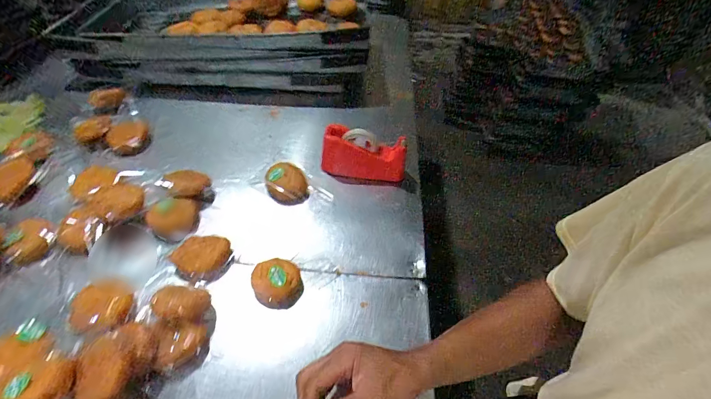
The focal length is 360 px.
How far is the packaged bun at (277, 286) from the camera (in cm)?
67.1
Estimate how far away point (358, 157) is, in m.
0.81
